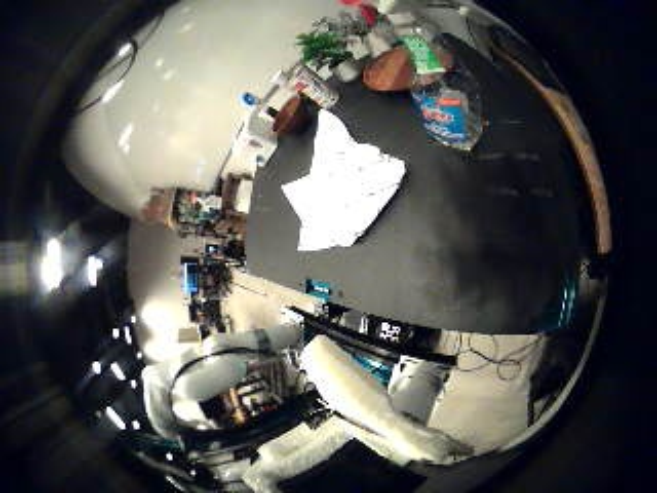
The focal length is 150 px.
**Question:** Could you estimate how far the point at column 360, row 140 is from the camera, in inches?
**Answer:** Around 13.4 in

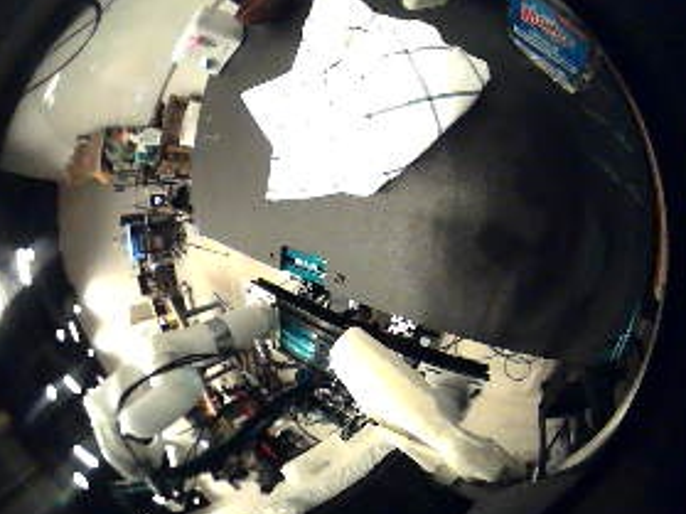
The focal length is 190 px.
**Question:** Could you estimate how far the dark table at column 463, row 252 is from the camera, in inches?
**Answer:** Around 6.6 in

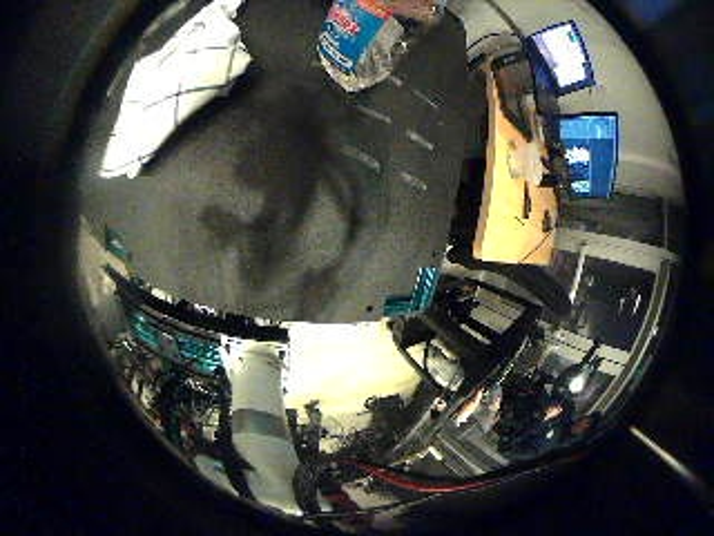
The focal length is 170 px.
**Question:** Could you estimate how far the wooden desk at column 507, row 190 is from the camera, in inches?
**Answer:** Around 15.6 in

